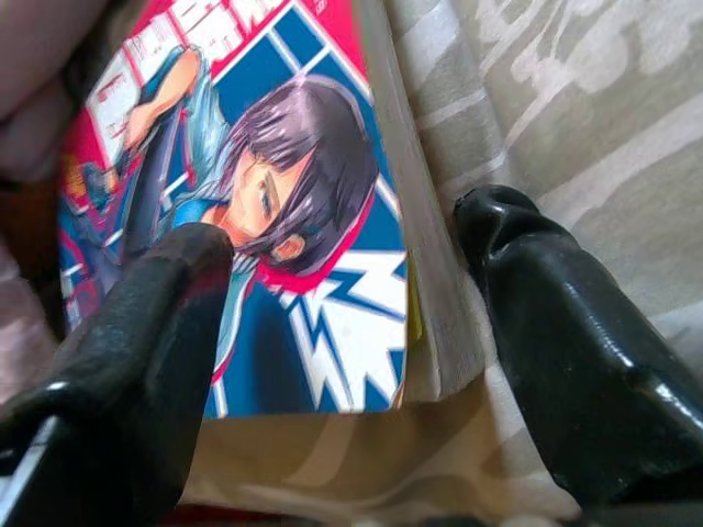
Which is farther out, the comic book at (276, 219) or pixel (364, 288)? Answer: The comic book at (276, 219)
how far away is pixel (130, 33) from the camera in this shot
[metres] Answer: 0.180 m
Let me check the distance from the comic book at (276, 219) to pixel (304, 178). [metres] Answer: 0.014 m
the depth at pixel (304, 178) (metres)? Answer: 0.110 m
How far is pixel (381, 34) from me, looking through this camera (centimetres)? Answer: 11.2 cm
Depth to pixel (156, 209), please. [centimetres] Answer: 16.1 cm
